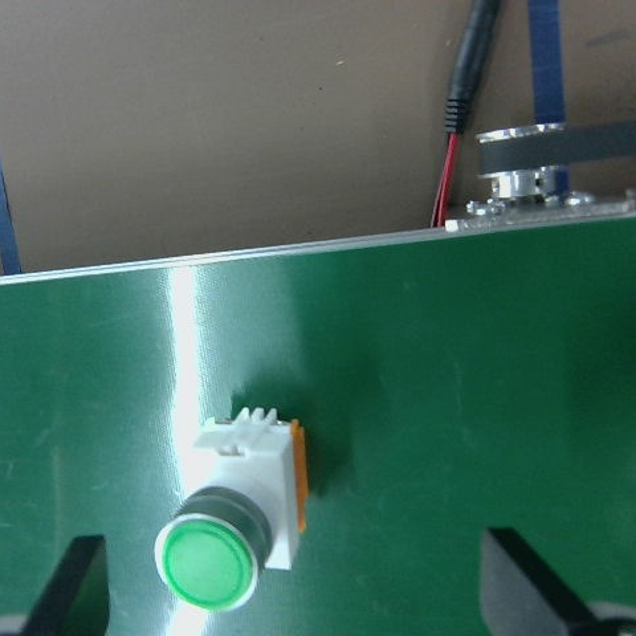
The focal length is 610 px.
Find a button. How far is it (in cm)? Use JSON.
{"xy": [235, 524], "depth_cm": 17.2}
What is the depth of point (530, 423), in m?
0.183
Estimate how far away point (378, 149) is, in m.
0.243
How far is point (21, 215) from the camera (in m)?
0.294
